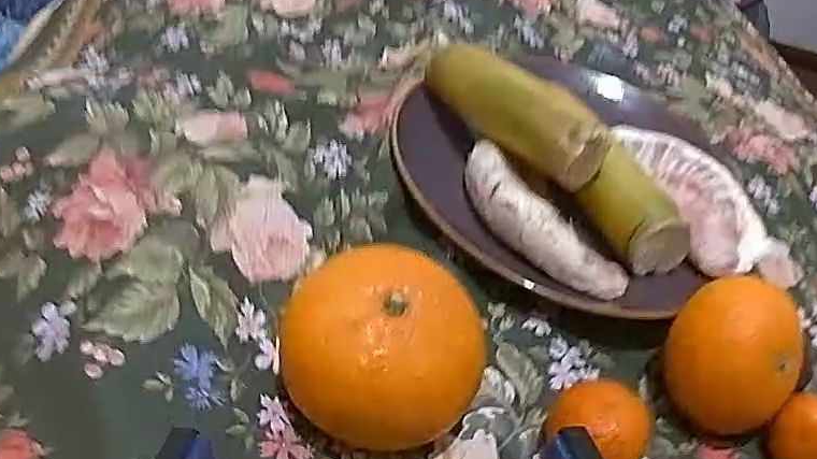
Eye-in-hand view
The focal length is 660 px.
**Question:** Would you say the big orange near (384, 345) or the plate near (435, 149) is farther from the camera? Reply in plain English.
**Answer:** The plate is further.

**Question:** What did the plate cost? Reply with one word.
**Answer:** Unknown

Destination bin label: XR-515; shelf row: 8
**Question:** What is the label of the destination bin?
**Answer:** The destination bin label is XR-515.

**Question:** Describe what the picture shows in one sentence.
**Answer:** Several oranges sit on a dark green floral cloth beside a dark plate holding two green stalk-like pieces, a pale elongated piece and a section of peeled citrus.

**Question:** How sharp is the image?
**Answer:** Somewhat soft and blurry.

